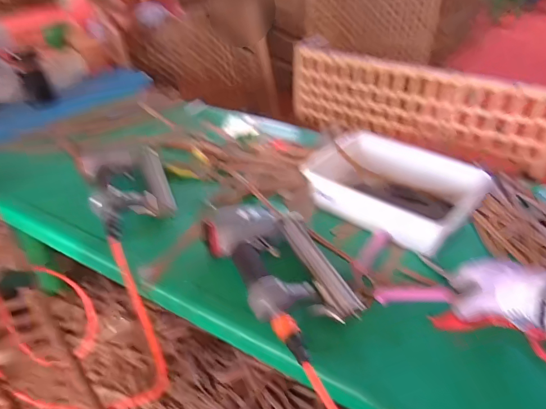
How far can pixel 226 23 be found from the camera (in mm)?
1863

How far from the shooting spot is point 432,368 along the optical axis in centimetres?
48.5

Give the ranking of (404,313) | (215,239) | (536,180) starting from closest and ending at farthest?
(404,313), (215,239), (536,180)

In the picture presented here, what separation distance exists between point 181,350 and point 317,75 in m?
0.779

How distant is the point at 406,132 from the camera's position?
3.221 feet

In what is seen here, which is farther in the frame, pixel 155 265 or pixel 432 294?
pixel 155 265

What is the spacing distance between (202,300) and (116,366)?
52.5 centimetres

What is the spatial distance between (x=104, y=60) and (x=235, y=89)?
58.3 cm

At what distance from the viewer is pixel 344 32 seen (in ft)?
6.146

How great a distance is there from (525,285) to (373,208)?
256mm

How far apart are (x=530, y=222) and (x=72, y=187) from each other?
89.6cm

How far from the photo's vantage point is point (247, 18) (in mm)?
1814

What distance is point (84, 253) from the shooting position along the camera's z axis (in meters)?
0.642

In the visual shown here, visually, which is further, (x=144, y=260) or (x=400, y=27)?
(x=400, y=27)

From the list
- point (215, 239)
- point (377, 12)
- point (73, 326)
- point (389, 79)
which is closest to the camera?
point (215, 239)

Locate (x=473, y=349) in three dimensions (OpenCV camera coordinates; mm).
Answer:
(248, 179, 495)

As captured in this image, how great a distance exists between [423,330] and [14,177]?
0.848 metres

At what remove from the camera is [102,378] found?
0.931 meters

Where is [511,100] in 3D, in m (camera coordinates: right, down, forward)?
(0.474, -0.206, 0.796)

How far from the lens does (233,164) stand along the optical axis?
86.3 cm

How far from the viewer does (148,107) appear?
1062 millimetres

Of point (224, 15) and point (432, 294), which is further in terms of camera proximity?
point (224, 15)

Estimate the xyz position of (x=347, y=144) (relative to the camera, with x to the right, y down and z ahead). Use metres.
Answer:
(0.153, -0.123, 0.820)
